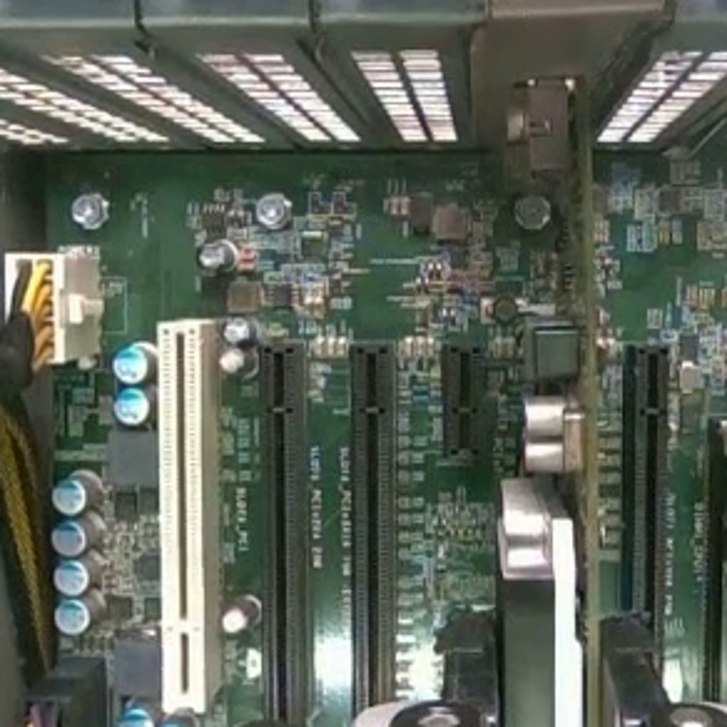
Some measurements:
Sharing only one half of the picture, right or left, which half would mostly show the white connector strip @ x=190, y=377?
Options: left | right
left
If the image centre were the origin and the x-axis pointed left, would the white connector strip's x value be positive or negative?
Options: positive | negative
positive
